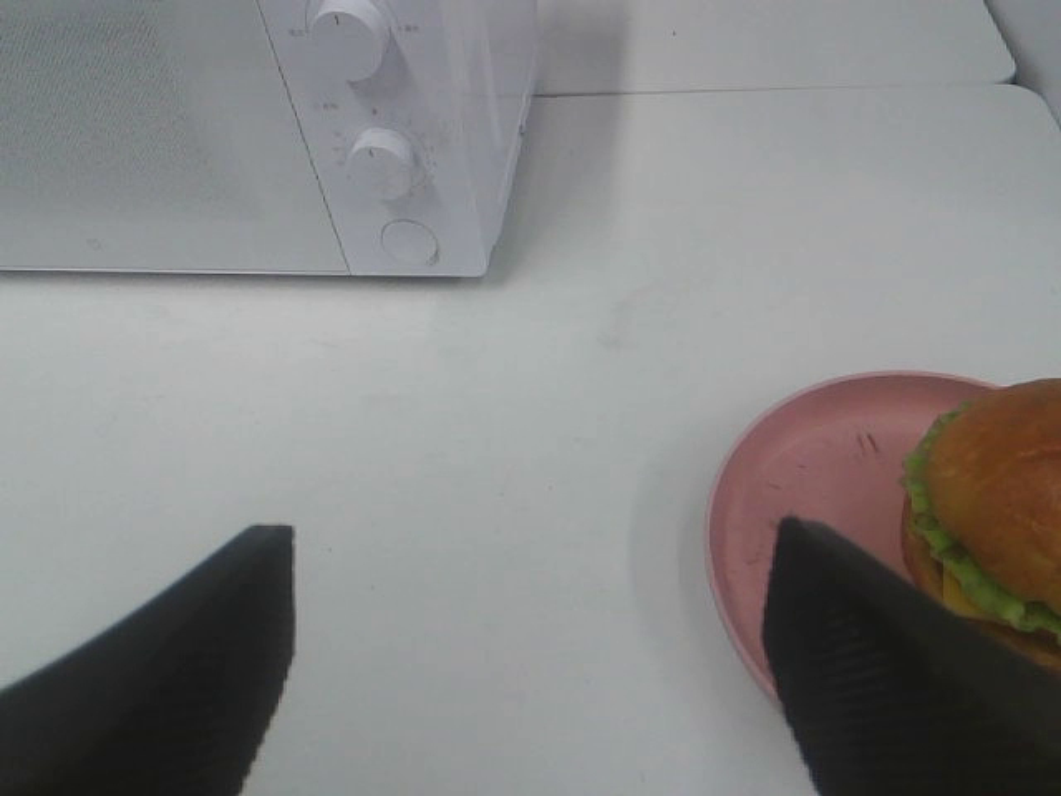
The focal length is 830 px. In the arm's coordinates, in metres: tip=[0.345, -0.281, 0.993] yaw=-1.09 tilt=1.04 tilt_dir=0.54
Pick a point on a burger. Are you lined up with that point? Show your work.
Burger: pixel (995, 499)
Going straight down, the gripper lands: below the picture
Gap right in the picture ≈ 0.160 m
Gap up in the picture ≈ 0.101 m
Picture right, in the arm's axes = (cos(yaw), sin(yaw)) = (cos(-1.09), sin(-1.09)) = (0.462, -0.887)
Picture up, in the arm's axes = (-sin(yaw), cos(yaw)) = (0.887, 0.462)
Move = gap right × picture right + gap up × picture up = 0.160 × (0.462, -0.887) + 0.101 × (0.887, 0.462) = (0.164, -0.095) m
New position = tip + move = (0.345, -0.281) + (0.164, -0.095) = (0.509, -0.376) m
Distance to move = √(0.164² + (-0.095)²) = 0.190 m
Lined up (within 0.02 m)? 0.190 ≥ 0.02, so no
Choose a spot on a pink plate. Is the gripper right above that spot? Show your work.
Pink plate: pixel (813, 499)
Going straight down, the gripper lands: below the picture
Gap right in the picture ≈ 0.121 m
Gap up in the picture ≈ 0.151 m
Picture right, in the arm's axes = (cos(yaw), sin(yaw)) = (cos(-1.09), sin(-1.09)) = (0.462, -0.887)
Picture up, in the arm's axes = (-sin(yaw), cos(yaw)) = (0.887, 0.462)
Move = gap right × picture right + gap up × picture up = 0.121 × (0.462, -0.887) + 0.151 × (0.887, 0.462) = (0.190, -0.038) m
New position = tip + move = (0.345, -0.281) + (0.190, -0.038) = (0.535, -0.319) m
Distance to move = √(0.190² + (-0.038)²) = 0.194 m
Lined up (within 0.02 m)? 0.194 ≥ 0.02, so no
